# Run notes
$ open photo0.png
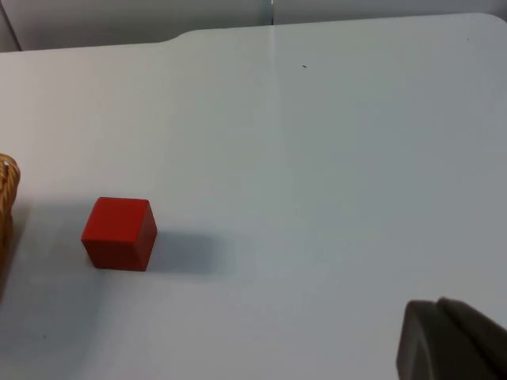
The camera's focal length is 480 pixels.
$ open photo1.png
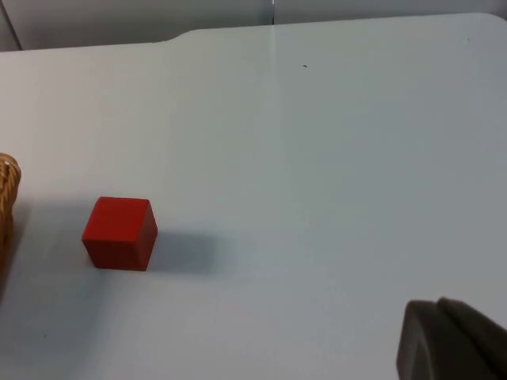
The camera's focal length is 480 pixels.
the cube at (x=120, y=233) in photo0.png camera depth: 42.8 centimetres
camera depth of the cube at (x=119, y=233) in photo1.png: 42.8 centimetres
